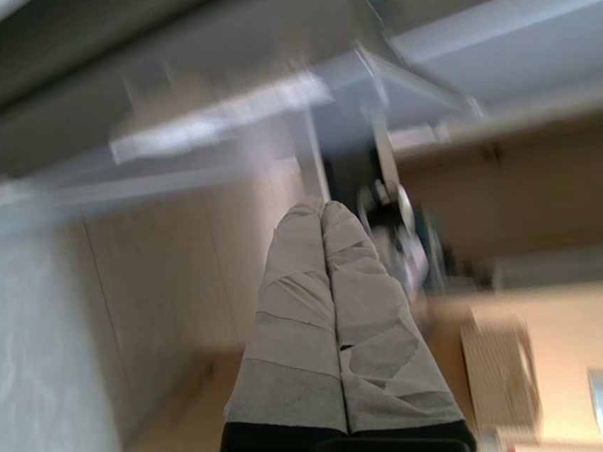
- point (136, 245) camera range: 162 centimeters
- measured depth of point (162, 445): 143 centimeters
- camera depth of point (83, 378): 133 centimeters
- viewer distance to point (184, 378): 168 centimeters
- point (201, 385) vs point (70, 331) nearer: Point (70, 331)
